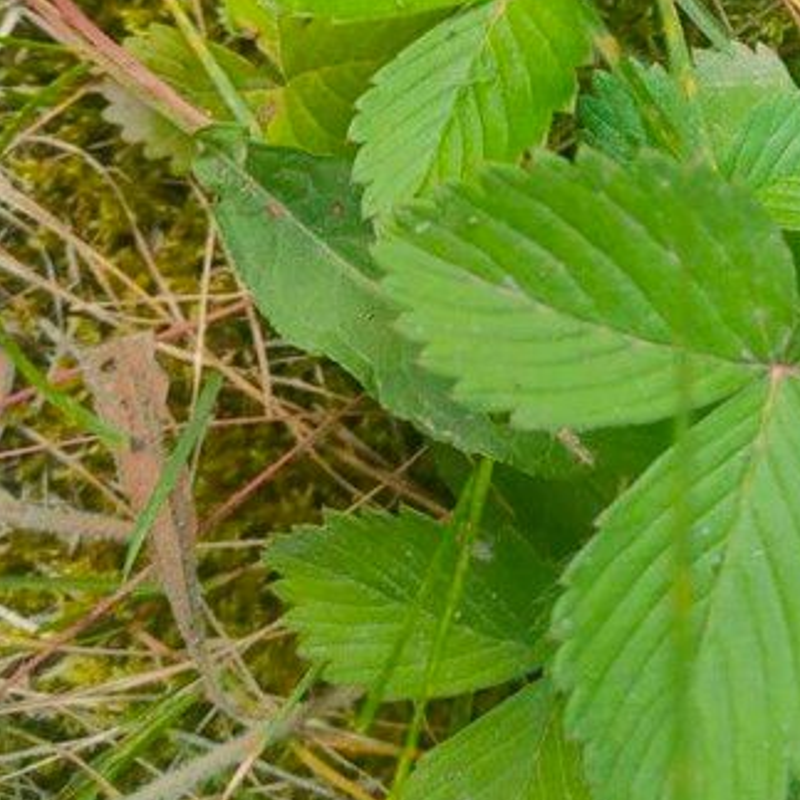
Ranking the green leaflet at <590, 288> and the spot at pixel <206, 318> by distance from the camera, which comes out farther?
spot at pixel <206, 318>
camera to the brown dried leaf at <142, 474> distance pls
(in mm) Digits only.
253
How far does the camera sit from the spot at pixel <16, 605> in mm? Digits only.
258
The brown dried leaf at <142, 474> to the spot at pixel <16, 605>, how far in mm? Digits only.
24
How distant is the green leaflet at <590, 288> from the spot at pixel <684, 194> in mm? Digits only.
13
